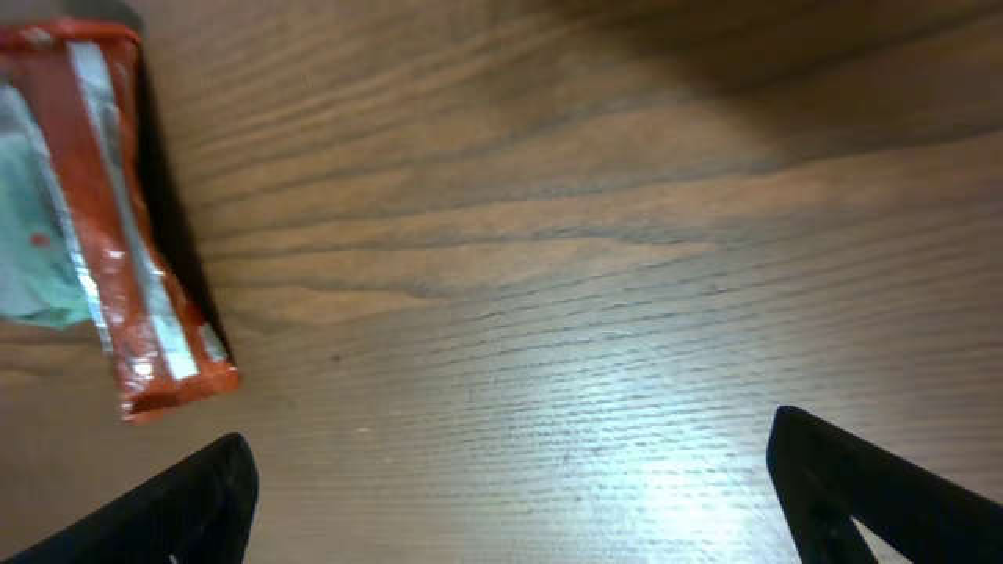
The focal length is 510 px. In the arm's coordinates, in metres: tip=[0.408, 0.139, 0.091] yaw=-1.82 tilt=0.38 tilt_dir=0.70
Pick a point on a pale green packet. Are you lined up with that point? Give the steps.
Pale green packet: pixel (43, 300)
Spot straight below the gripper: (582, 321)
Error right in the picture ≈ -0.231 m
Error up in the picture ≈ -0.001 m
Picture right, in the arm's axes = (cos(yaw), sin(yaw)) = (cos(-1.82), sin(-1.82)) = (-0.247, -0.969)
Picture up, in the arm's axes = (-sin(yaw), cos(yaw)) = (0.969, -0.247)
Move = error right * picture right + error up * picture up = -0.231 * (-0.247, -0.969) + (-0.001) * (0.969, -0.247) = (0.056, 0.224) m
Target = tip + move = (0.408, 0.139) + (0.056, 0.224) = (0.464, 0.363) m
Distance to move = sqrt(0.056^2 + 0.224^2) = 0.231 m
Lined up (within 0.02 m)? 0.231 >= 0.02, so no
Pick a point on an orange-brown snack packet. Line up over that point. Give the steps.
Orange-brown snack packet: pixel (71, 57)
Spot straight below the gripper: (582, 321)
Error right in the picture ≈ -0.201 m
Error up in the picture ≈ 0.098 m
Picture right, in the arm's axes = (cos(yaw), sin(yaw)) = (cos(-1.82), sin(-1.82)) = (-0.247, -0.969)
Picture up, in the arm's axes = (-sin(yaw), cos(yaw)) = (0.969, -0.247)
Move = error right * picture right + error up * picture up = -0.201 * (-0.247, -0.969) + 0.098 * (0.969, -0.247) = (0.145, 0.171) m
Target = tip + move = (0.408, 0.139) + (0.145, 0.171) = (0.553, 0.310) m
Distance to move = sqrt(0.145^2 + 0.171^2) = 0.224 m
Lined up before the move (within 0.02 m)? 0.224 >= 0.02, so no
